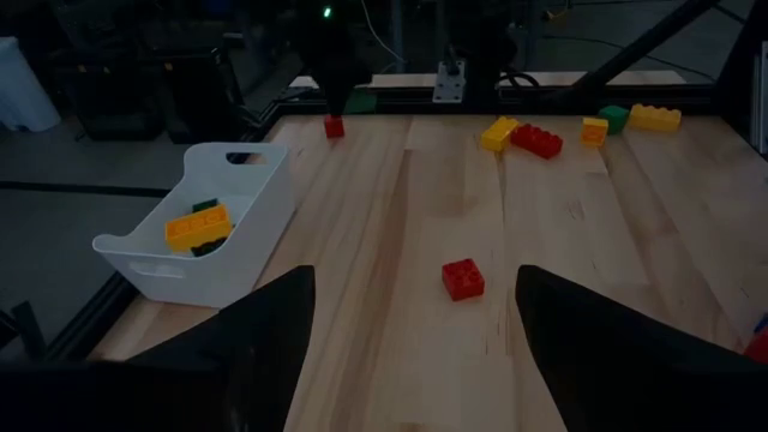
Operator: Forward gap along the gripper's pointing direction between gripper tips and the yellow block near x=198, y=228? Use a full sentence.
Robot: Looking down the gripper's axis, the fingertips are behind the yellow block near x=198, y=228 by 11.1 inches.
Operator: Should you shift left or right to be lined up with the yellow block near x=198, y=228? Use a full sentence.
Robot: Relative to the end effector, the yellow block near x=198, y=228 falls on the left.
